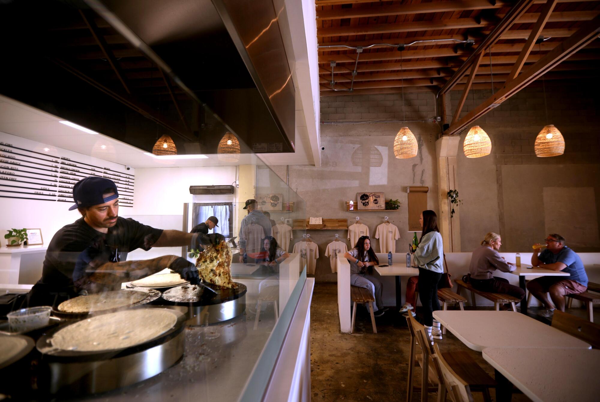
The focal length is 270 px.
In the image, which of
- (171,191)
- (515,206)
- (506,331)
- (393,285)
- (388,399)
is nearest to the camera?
(171,191)

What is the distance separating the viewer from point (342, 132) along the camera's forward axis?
6895 mm

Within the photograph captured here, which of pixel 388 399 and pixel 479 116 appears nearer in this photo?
pixel 388 399

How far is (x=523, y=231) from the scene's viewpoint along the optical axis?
6.27 meters

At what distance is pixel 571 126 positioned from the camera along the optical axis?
6336 millimetres

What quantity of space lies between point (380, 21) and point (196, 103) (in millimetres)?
4810

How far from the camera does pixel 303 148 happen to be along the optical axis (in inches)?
207

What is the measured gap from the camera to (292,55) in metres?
1.98

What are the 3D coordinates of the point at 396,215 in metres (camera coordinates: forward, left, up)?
(6.60, -2.33, -0.35)

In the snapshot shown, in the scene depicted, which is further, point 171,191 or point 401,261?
point 401,261

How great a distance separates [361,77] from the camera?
236 inches

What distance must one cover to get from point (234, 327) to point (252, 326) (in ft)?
0.25

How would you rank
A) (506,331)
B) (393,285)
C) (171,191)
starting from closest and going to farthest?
(171,191)
(506,331)
(393,285)

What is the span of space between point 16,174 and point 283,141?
133 centimetres

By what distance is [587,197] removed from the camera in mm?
6246

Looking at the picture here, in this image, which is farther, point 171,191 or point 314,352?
point 314,352

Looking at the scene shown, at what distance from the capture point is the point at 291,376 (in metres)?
0.70

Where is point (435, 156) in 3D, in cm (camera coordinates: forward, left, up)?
(664, -332, 109)

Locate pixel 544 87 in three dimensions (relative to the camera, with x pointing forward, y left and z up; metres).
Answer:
(6.11, -5.49, 2.55)

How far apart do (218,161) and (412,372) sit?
2332mm

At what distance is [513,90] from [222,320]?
537 centimetres

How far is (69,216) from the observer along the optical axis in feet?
0.86

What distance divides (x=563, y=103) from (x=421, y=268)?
20.8ft
